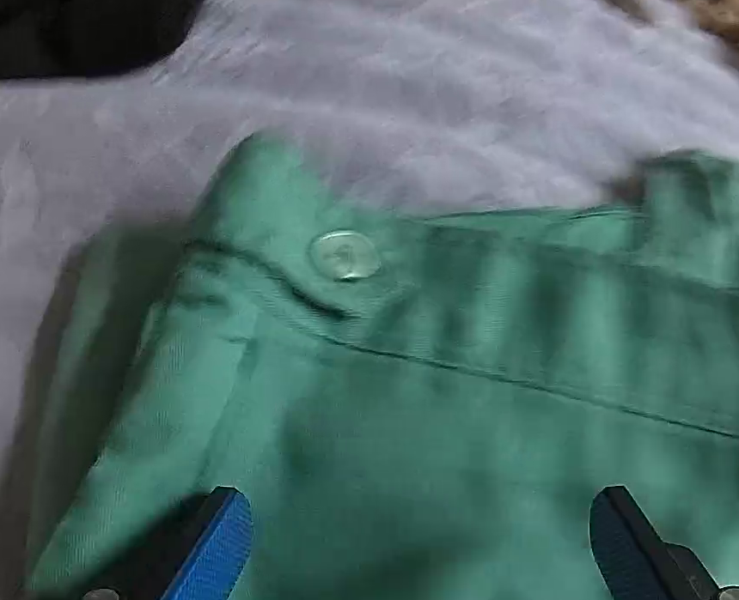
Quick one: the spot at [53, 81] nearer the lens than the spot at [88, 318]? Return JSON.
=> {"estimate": false}
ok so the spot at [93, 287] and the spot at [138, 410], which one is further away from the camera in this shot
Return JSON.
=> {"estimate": "spot at [93, 287]"}
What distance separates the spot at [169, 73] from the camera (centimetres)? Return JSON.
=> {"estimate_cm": 22.2}
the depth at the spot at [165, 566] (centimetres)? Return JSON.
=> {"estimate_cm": 7.9}
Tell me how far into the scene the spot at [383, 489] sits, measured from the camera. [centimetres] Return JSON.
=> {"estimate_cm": 12.5}
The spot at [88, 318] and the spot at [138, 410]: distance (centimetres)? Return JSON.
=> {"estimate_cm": 4.3}
